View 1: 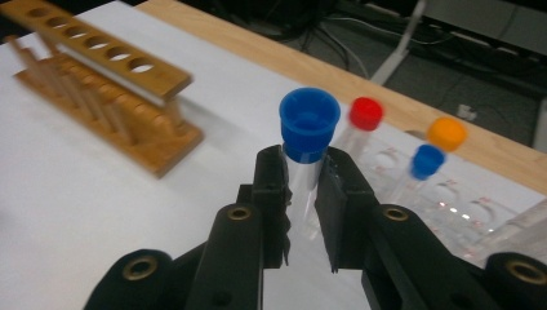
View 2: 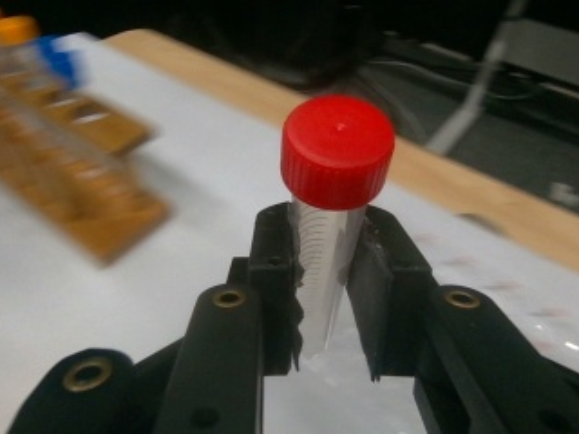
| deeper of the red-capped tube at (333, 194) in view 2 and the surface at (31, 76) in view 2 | the surface at (31, 76) in view 2 |
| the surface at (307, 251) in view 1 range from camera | 24 centimeters |
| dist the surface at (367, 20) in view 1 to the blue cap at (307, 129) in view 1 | 202 centimeters |
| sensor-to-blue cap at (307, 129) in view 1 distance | 7 centimeters |
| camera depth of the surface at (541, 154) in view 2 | 147 centimeters |
